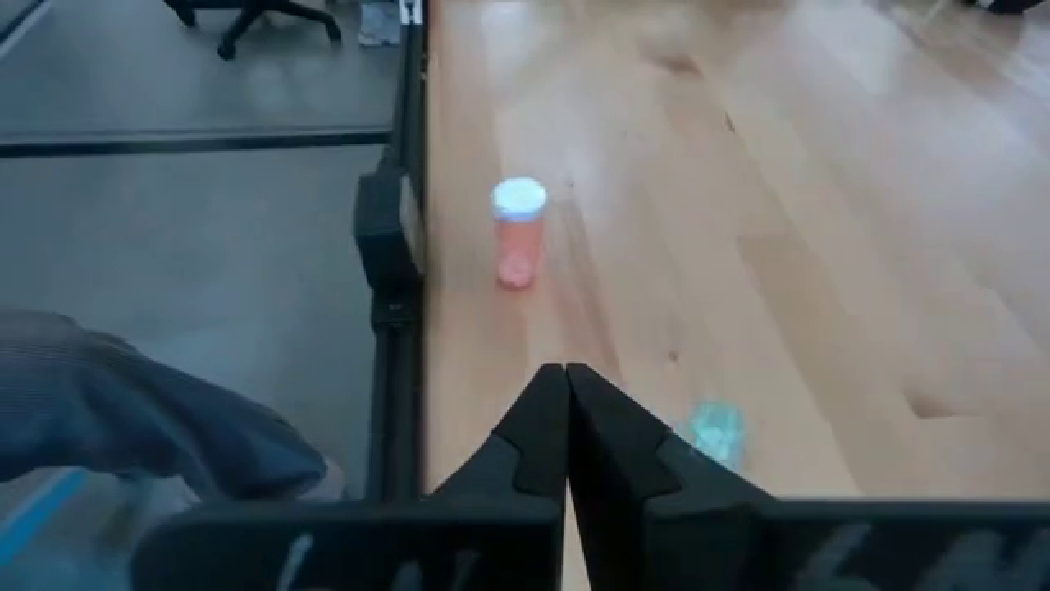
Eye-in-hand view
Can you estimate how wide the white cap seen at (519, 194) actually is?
0.026 metres

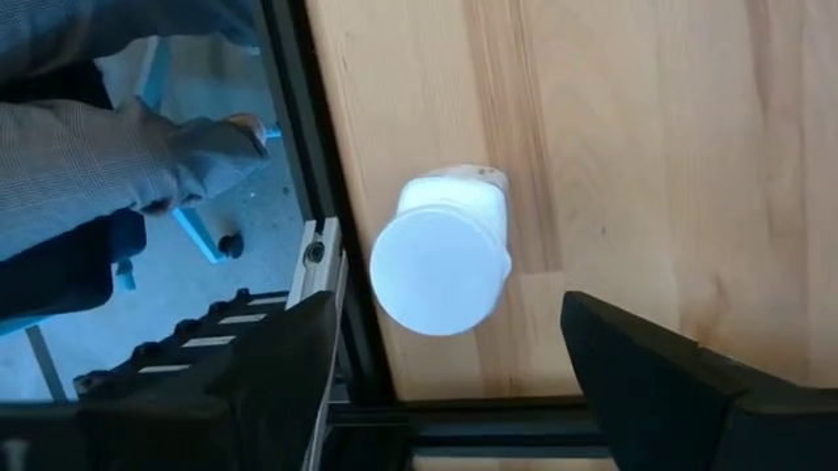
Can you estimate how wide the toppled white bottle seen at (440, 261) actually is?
0.038 metres

